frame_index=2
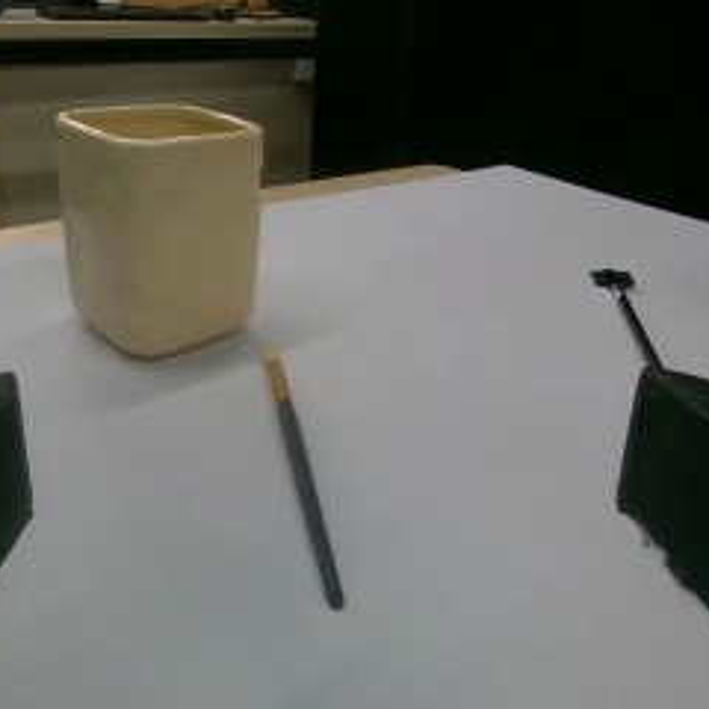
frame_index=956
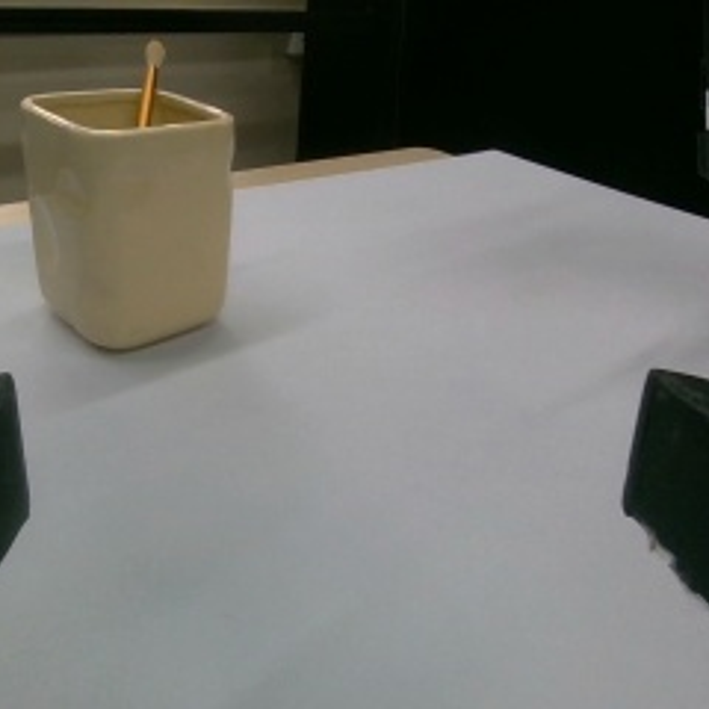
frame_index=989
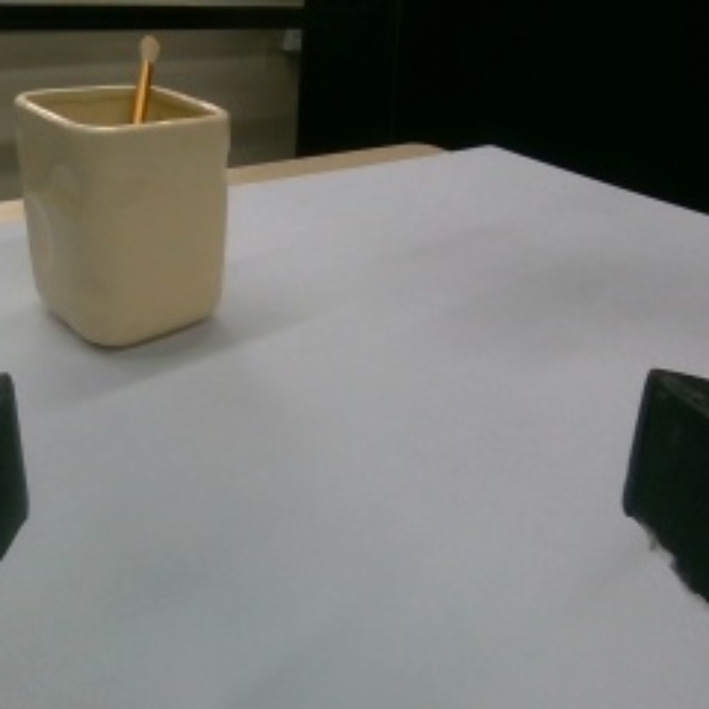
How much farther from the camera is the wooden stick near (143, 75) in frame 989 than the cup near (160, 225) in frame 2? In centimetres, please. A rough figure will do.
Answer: 5
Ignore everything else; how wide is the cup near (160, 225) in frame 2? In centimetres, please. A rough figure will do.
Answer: 10
